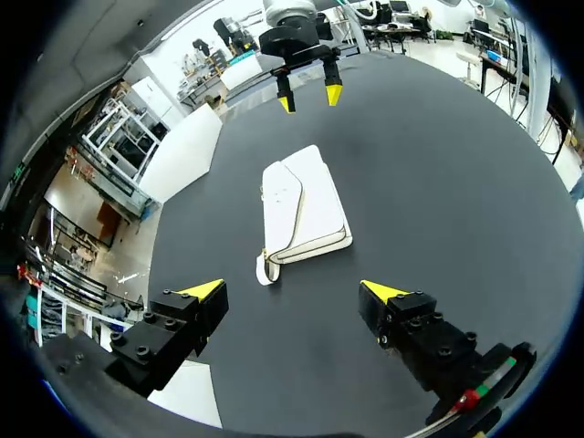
Depth to the surface at (352,240), please. Use a full sentence.
Answer: The surface at (352,240) is at a depth of 303mm.
Distance from camera to the surface at (192,78) minus distance to the surface at (370,166): what is it? Use a full sentence.
Answer: The distance from the camera to the surface at (192,78) minus the distance to the surface at (370,166) comes out to 3373mm.
Is the surface at (335,78) at less than 100mm from the camera? (Y/N)
Answer: N
Now find how far the surface at (335,78) is from the surface at (347,316). Use a full sentence.
Answer: The surface at (347,316) and the surface at (335,78) sit about 374mm from each other.
Quick one: the surface at (138,239) nearer the lens than the surface at (347,316)? (Y/N)
Answer: N
Estimate how far from the lens the surface at (161,134) is. Use a full sentence.
Answer: From the viewpoint of this photo, the surface at (161,134) is 3357mm away.
Next, the distance between the surface at (161,134) and the surface at (352,240). Use a full sentence.
Answer: The surface at (161,134) and the surface at (352,240) are 4711mm apart.
Checking: how far is the surface at (370,166) from the surface at (138,239)? Use a full sentence.
Answer: A straight line from the surface at (370,166) to the surface at (138,239) would be 3532mm long.
